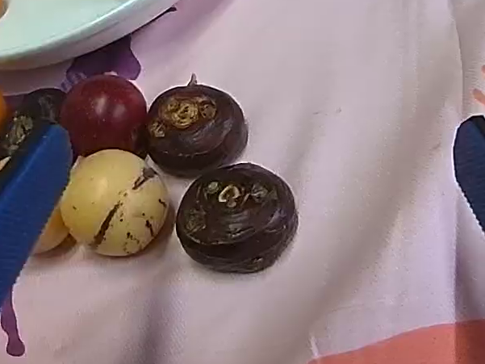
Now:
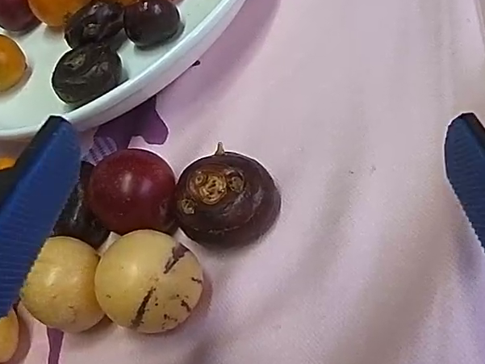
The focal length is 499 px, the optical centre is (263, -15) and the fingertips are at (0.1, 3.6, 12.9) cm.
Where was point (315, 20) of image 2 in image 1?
out of view
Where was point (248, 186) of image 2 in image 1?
[220, 114]
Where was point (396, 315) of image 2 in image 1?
[359, 242]
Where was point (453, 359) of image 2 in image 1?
[413, 282]
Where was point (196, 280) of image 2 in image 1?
[162, 202]
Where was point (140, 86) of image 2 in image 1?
[116, 20]
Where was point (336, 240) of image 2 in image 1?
[301, 171]
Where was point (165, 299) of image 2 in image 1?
[130, 216]
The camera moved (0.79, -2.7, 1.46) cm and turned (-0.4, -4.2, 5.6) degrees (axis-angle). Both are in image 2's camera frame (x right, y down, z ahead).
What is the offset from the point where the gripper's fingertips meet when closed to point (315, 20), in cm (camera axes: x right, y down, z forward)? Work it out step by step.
Same point in image 1: out of view, so can't triangulate
Depth ~ 26.8 cm
Right of the camera = (x - centre x) * depth / focal length = (315 - 263) * 26.8 / 499 = 2.8 cm
Down from the camera = (y - centre y) * depth / focal length = (20 - (-15)) * 26.8 / 499 = 1.9 cm
From the fingertips = (right, down, depth) - fingertips = (2.8, 1.9, 26.8) - (0.1, 3.6, 12.9) = (2.7, -1.7, 13.9) cm
Would the fingertips close on that exact spot? no
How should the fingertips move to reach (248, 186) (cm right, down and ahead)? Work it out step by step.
Same point in image 1: (220, 114)
Lens distortion: too large to triangulate
Depth ~ 18.0 cm
Right of the camera ~ -0.6 cm
Down from the camera ~ 7.7 cm
From the fingertips = (right, down, depth) - fingertips = (-0.6, 7.7, 18.0) - (0.1, 3.6, 12.9) = (-0.7, 4.1, 5.1) cm
Would the fingertips close on that exact spot? no
